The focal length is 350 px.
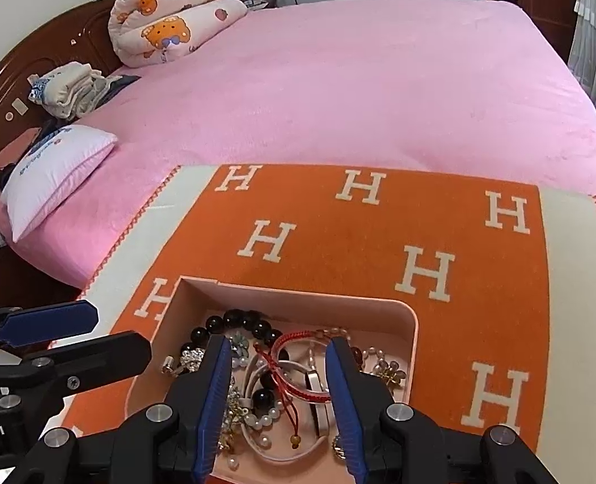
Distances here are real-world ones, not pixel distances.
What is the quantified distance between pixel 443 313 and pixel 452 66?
785mm

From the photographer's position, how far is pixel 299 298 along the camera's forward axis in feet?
0.77

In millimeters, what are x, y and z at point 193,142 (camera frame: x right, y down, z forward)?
(-244, -239, 783)

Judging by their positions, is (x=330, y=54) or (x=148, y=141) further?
(x=330, y=54)

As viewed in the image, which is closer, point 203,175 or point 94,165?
point 203,175

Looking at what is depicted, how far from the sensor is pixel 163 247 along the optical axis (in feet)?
1.20

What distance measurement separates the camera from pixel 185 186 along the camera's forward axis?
16.96 inches

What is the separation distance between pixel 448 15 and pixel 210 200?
1.31 m

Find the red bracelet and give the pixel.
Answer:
(291, 366)

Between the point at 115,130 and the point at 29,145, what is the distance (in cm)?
51.2

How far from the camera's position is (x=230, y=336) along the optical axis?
0.27m

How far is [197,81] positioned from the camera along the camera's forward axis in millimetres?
1093

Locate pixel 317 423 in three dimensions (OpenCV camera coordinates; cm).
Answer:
(1.4, 11.2, 19.7)

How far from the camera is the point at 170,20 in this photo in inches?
54.13

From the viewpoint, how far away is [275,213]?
1.162 feet

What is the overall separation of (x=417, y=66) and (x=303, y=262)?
755 millimetres

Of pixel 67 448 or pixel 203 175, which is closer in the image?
pixel 67 448

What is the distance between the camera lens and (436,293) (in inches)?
10.03
